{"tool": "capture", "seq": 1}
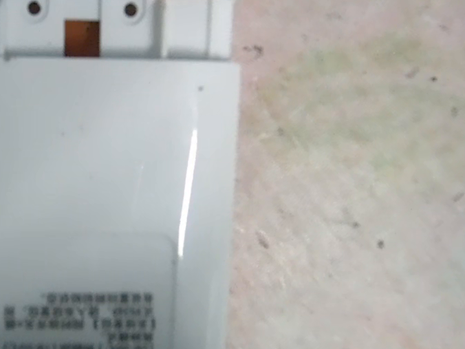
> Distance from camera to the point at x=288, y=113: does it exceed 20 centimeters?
No
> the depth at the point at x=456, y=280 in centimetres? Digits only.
11.7
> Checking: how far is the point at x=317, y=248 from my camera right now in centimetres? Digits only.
10.7
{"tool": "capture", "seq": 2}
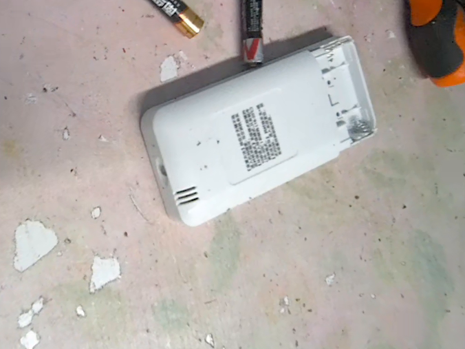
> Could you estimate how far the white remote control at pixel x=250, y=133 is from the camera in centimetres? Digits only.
23.2
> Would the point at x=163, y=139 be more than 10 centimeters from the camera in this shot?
Yes
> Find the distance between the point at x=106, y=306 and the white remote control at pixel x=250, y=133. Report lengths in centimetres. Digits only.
10.0
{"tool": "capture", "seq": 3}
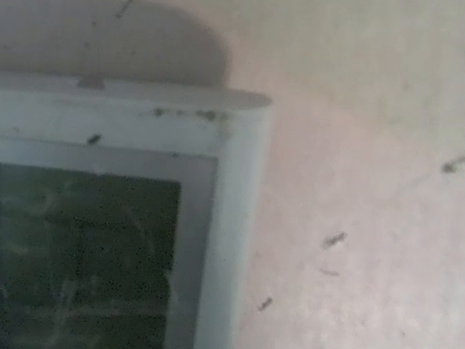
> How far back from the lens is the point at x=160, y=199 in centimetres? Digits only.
7.1
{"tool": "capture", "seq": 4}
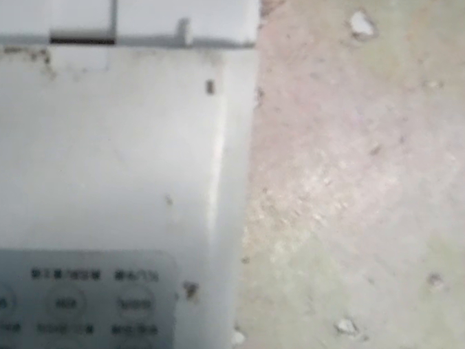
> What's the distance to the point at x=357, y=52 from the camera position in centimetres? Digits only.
9.4
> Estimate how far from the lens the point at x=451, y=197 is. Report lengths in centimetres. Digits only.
10.7
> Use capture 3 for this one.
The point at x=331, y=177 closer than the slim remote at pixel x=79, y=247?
No
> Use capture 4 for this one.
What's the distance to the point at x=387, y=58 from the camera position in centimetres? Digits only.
9.6
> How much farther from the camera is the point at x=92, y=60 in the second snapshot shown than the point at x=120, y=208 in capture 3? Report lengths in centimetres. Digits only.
13.0
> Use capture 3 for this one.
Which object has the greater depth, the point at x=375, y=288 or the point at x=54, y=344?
point at x=375, y=288
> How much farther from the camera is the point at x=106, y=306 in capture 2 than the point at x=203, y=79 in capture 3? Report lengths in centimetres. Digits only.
12.4
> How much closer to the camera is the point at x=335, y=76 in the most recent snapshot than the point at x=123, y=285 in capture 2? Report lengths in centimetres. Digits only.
11.8
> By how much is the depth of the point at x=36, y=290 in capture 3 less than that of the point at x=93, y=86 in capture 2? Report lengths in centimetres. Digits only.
12.9
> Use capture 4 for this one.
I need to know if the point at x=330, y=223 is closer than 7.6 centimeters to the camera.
No
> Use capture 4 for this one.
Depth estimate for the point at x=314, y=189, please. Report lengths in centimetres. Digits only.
9.9
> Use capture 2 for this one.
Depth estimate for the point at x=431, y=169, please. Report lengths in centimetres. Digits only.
33.1
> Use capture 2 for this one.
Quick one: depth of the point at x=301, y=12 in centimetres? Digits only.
27.3
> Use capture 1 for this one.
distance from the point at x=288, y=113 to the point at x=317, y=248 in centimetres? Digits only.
2.6
